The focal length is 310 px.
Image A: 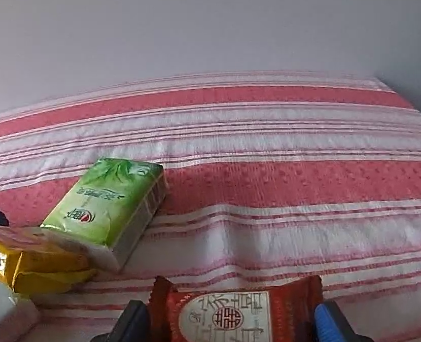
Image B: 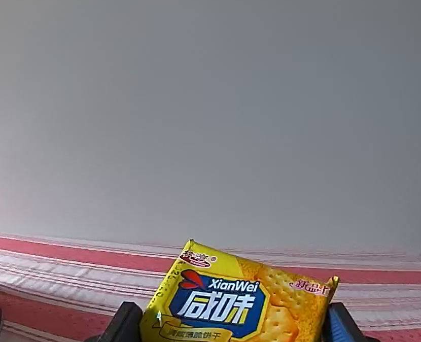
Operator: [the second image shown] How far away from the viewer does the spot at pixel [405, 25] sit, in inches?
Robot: 17
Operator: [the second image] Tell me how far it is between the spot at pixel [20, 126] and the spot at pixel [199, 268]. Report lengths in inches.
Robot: 20
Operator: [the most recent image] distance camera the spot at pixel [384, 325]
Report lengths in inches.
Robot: 11
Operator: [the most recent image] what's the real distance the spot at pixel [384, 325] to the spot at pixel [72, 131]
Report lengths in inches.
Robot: 21
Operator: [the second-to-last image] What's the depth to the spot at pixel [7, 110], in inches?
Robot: 16
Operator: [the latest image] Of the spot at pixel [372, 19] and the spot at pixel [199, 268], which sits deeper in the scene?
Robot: spot at pixel [372, 19]
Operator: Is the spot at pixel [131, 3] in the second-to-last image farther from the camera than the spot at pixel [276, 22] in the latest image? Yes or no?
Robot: No
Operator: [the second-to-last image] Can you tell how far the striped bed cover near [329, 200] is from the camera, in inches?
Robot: 8
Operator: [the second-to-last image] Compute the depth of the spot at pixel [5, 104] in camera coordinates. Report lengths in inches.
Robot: 16
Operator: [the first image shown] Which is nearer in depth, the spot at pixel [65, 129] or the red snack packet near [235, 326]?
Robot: red snack packet near [235, 326]
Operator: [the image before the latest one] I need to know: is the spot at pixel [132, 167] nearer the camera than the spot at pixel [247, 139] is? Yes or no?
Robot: Yes
